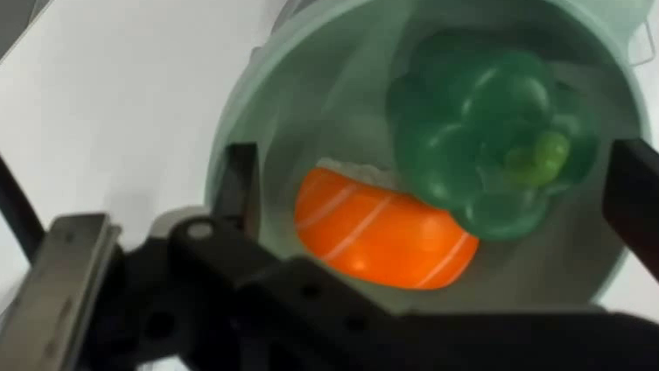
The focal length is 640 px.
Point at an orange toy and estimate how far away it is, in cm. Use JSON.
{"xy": [393, 241], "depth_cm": 16.7}
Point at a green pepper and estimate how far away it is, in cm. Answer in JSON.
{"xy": [494, 135], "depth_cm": 15.3}
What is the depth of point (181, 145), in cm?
23.1
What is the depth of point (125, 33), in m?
0.217
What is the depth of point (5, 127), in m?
0.223
